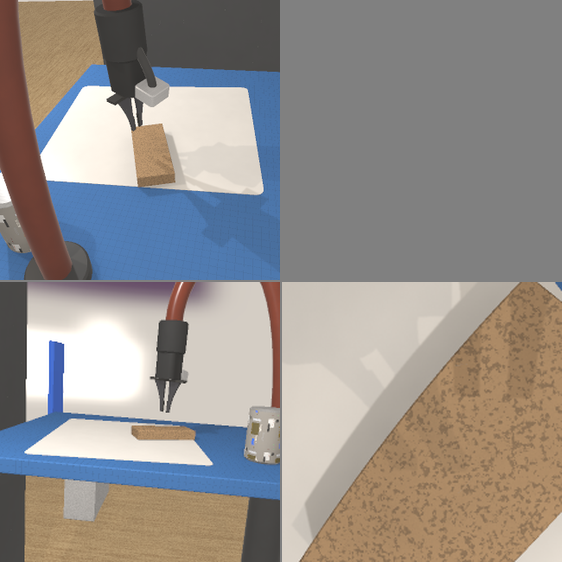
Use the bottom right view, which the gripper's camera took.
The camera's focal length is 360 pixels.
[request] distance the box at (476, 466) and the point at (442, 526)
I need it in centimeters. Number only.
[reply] 2.6
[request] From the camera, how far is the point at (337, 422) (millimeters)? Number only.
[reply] 162
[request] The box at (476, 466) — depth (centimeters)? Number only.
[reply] 12.5
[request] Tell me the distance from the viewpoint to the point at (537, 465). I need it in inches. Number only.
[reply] 4.7
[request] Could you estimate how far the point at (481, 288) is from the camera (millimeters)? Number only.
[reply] 148
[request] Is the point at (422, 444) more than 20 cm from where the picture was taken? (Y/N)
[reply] N
